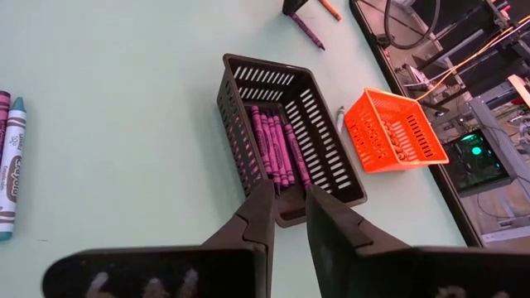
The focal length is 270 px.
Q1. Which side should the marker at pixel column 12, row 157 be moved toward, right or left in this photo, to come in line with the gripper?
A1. right

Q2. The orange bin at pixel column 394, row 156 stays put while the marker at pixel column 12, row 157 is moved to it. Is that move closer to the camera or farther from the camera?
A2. farther

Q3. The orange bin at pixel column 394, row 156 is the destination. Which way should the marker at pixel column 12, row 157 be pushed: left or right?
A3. right

